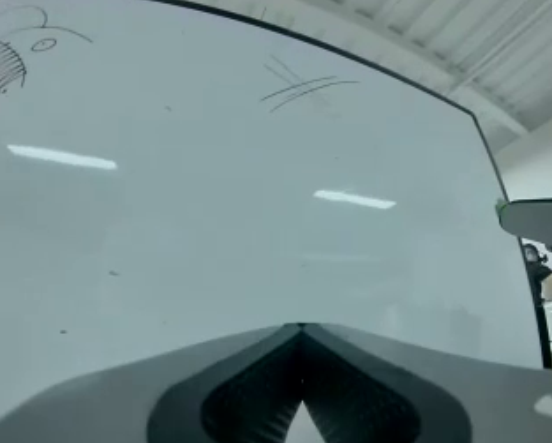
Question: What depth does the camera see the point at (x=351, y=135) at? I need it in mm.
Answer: Approximately 409 mm

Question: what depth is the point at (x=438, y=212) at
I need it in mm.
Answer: Approximately 421 mm

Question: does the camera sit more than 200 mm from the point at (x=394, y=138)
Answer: Yes

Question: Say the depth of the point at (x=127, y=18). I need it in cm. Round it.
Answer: Approximately 34 cm

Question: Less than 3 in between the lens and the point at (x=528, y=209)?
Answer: No

